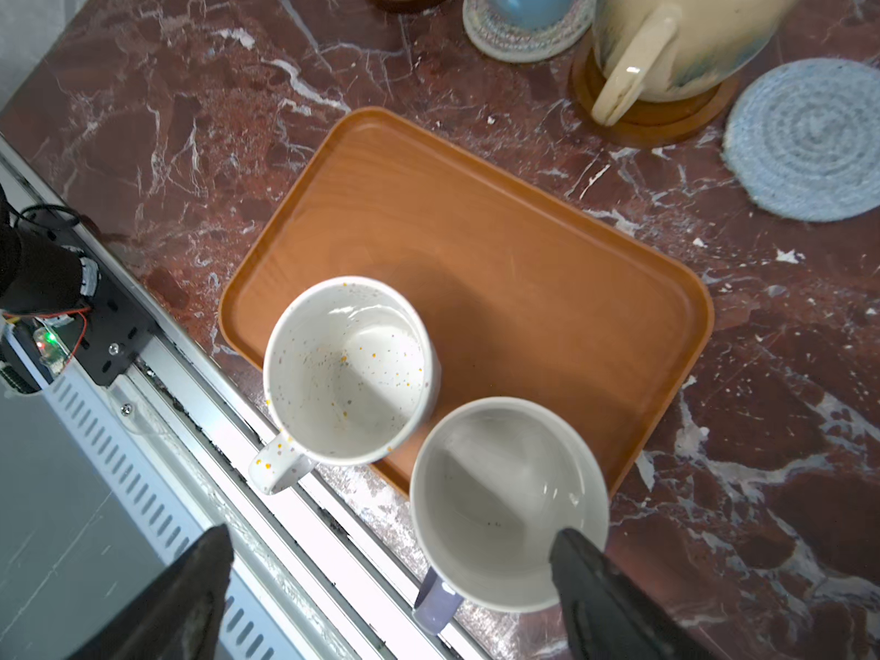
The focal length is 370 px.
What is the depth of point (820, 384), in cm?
22.6
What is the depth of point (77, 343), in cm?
33.4
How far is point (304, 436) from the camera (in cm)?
19.6
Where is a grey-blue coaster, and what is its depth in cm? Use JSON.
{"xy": [823, 143], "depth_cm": 24.2}
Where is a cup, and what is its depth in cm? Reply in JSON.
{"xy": [507, 482], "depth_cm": 24.5}
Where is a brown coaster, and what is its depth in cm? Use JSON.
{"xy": [654, 125], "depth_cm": 26.4}
